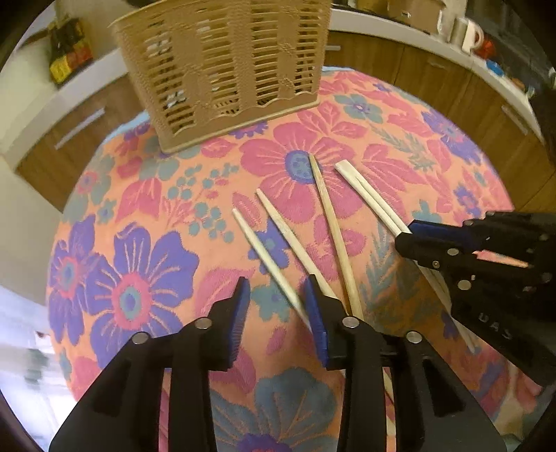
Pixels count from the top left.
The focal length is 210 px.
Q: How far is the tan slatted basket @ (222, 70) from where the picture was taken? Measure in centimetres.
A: Close to 13.6 cm.
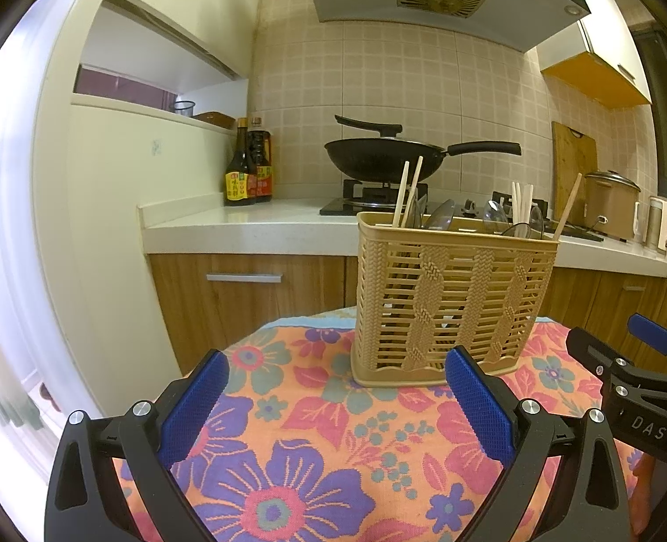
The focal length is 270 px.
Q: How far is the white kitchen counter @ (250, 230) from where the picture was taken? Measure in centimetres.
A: Close to 41.8 cm.
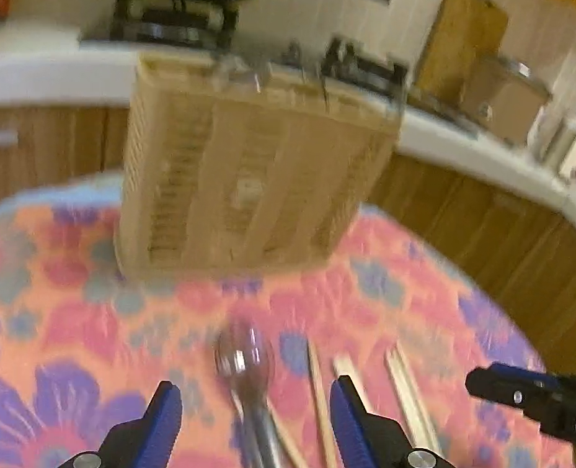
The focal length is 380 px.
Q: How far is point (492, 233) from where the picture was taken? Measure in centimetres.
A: Close to 82.5 cm.
